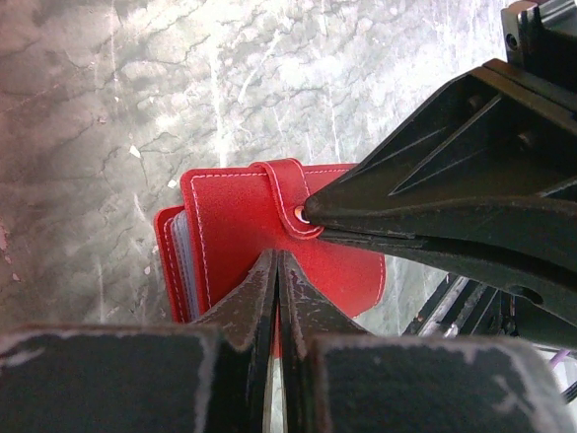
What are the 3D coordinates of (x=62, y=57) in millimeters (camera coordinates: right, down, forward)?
(-73, -51, 121)

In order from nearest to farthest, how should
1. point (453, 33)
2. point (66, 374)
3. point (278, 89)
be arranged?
point (66, 374), point (278, 89), point (453, 33)

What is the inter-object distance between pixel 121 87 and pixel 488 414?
0.465 ft

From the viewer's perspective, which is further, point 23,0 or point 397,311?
point 397,311

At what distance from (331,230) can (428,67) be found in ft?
0.663

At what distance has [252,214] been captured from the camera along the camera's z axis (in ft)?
0.481

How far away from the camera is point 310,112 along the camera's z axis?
0.200 meters

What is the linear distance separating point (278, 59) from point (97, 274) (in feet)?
0.416

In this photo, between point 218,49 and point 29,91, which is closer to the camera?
point 29,91

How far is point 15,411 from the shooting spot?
29mm

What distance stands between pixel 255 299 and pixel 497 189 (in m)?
0.077

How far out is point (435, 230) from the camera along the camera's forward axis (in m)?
0.119

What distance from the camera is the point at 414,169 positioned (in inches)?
5.17

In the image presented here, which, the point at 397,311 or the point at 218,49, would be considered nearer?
the point at 218,49

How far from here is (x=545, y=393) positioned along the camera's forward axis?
0.031 meters

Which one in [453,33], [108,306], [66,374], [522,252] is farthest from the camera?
[453,33]

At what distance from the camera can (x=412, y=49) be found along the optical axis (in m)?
0.276

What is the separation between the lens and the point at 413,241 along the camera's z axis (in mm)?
130

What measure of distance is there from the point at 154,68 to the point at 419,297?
0.714 feet

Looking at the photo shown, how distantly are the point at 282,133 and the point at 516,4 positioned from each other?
103 mm

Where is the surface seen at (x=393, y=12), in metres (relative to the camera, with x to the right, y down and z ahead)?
(0.071, -0.139, 0.260)

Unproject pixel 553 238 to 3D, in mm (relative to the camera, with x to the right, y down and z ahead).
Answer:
(62, 5, 91)

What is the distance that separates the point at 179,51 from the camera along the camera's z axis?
5.90 inches
